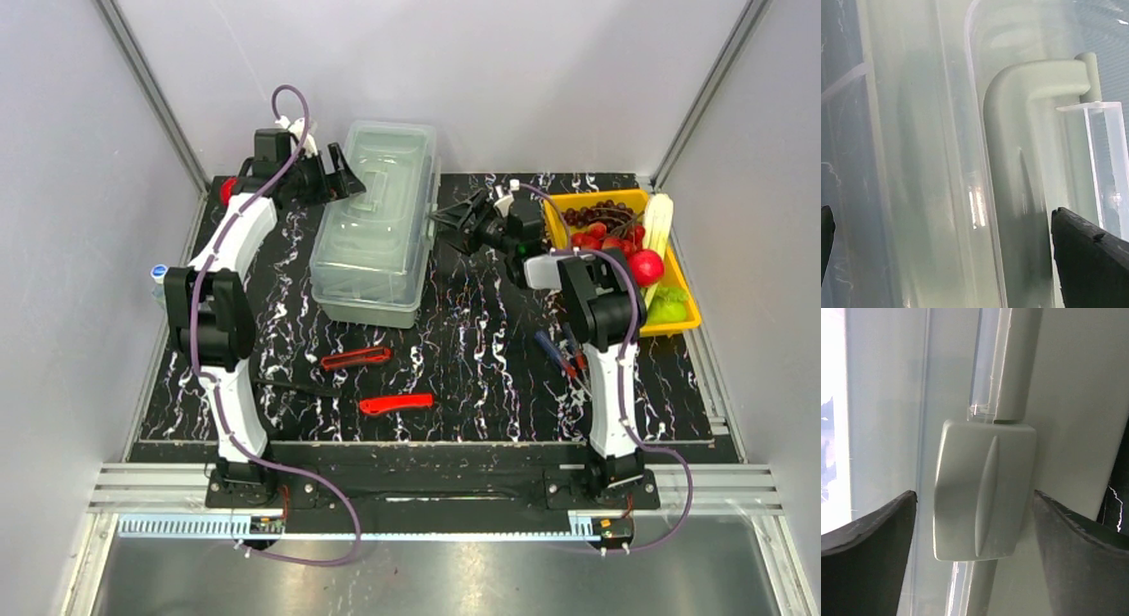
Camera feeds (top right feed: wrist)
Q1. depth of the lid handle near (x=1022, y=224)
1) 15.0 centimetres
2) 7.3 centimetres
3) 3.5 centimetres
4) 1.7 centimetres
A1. 1

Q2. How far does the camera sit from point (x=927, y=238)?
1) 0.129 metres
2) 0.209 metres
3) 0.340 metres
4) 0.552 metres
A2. 1

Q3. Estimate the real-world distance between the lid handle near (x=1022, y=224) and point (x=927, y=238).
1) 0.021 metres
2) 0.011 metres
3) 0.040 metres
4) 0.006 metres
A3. 3

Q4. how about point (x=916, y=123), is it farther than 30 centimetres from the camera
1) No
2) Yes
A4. 1

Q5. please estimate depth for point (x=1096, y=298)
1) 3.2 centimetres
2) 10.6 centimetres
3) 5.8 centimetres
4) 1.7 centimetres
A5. 2

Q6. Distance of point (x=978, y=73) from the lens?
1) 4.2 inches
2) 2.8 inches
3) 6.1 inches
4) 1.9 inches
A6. 3

